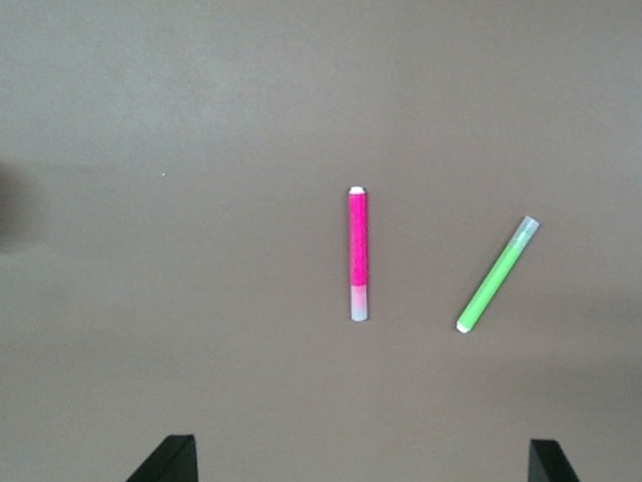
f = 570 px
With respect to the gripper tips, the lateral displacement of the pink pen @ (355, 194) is 3 centimetres left.
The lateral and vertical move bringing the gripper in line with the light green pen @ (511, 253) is 12 centimetres right and 1 centimetre up.
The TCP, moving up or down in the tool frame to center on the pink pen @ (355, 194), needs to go 7 centimetres up.
